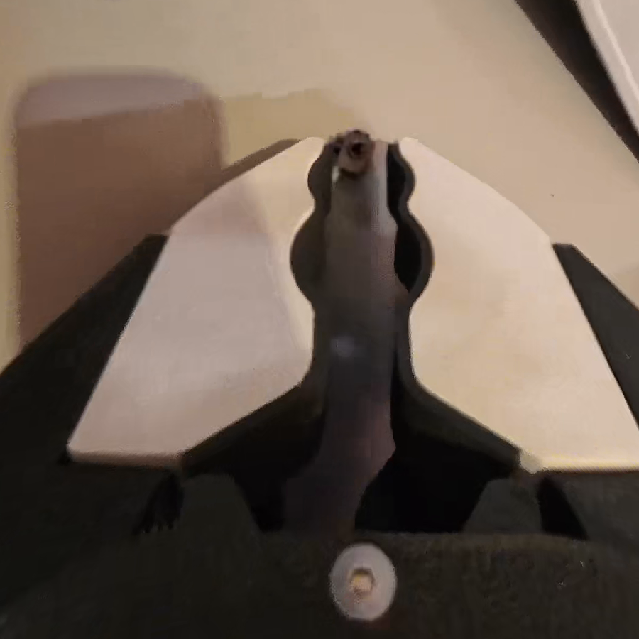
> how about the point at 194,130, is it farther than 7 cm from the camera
yep
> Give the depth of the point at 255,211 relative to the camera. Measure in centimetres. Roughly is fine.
10 cm
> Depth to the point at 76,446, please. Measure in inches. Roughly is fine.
3 in
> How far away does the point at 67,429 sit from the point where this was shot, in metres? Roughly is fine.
0.07 m
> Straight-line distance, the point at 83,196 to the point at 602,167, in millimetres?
142 mm
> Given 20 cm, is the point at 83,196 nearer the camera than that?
yep
